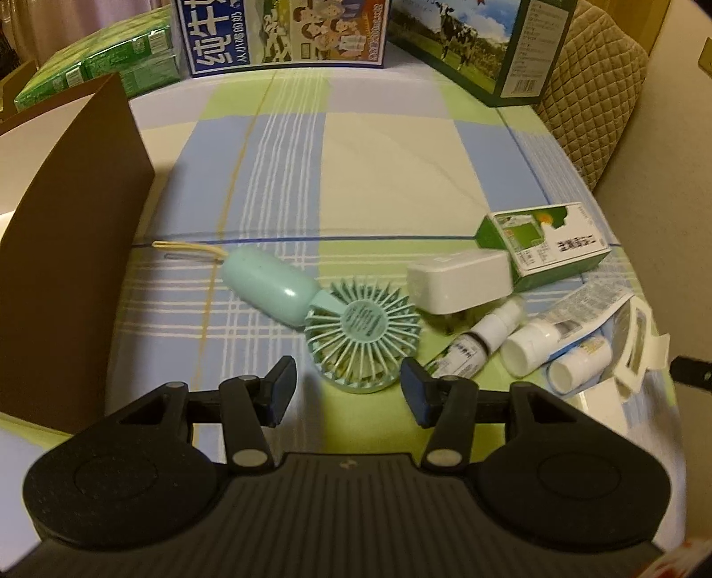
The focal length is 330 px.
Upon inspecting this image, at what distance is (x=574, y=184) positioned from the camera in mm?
300

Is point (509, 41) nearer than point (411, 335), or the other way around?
point (411, 335)

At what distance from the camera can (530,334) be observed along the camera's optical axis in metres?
0.180

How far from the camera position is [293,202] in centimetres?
25.8

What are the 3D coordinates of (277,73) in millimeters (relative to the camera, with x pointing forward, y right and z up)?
(379, -95, 284)

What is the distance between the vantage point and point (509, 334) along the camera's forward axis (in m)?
0.187

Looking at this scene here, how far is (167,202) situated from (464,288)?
0.807 feet

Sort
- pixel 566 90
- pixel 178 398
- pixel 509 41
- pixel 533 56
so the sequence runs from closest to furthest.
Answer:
pixel 178 398, pixel 509 41, pixel 533 56, pixel 566 90

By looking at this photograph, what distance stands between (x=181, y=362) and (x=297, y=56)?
40.5cm

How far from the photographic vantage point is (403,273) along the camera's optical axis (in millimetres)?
229

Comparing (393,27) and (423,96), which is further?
(393,27)

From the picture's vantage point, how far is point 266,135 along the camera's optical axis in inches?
11.91

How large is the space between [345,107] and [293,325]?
0.866 ft

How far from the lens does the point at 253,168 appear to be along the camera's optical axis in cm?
27.7

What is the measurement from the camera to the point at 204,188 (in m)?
0.263

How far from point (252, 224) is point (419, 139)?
190 millimetres

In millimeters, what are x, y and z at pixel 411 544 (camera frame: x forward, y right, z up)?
(39, 10, -41)

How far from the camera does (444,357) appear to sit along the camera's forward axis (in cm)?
17.5

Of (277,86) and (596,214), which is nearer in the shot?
(596,214)

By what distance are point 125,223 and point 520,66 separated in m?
0.465

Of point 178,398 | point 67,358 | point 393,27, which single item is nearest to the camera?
point 178,398

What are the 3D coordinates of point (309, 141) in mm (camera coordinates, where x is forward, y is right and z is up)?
(300, -36, 137)

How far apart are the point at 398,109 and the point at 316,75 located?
5.13 inches
